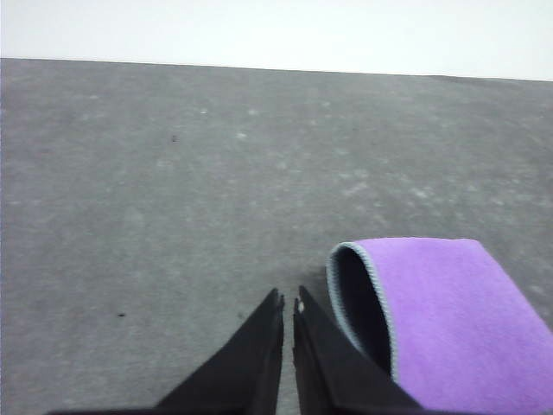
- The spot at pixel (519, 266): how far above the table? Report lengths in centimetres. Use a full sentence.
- The spot at pixel (519, 266) is 0.0 cm above the table.
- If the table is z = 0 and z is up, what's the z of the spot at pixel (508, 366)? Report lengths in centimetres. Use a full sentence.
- Measured up from the table, the spot at pixel (508, 366) is at 3.1 cm.
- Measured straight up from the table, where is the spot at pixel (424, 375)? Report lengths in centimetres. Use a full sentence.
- The spot at pixel (424, 375) is 3.2 cm above the table.
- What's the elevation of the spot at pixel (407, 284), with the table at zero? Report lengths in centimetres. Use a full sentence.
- Measured up from the table, the spot at pixel (407, 284) is at 4.7 cm.
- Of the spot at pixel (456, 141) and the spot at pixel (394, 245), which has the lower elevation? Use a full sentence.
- The one that's lower is the spot at pixel (456, 141).
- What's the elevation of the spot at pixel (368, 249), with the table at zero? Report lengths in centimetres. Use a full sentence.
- Measured up from the table, the spot at pixel (368, 249) is at 5.8 cm.
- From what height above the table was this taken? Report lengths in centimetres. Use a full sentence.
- The camera is 20.8 cm above the table.
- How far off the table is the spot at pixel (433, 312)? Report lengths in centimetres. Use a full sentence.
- The spot at pixel (433, 312) is 3.6 cm above the table.
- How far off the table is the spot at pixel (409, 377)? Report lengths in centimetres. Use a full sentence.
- Relative to the table, the height of the spot at pixel (409, 377) is 3.3 cm.
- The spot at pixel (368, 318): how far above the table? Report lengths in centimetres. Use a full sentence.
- The spot at pixel (368, 318) is 2.0 cm above the table.
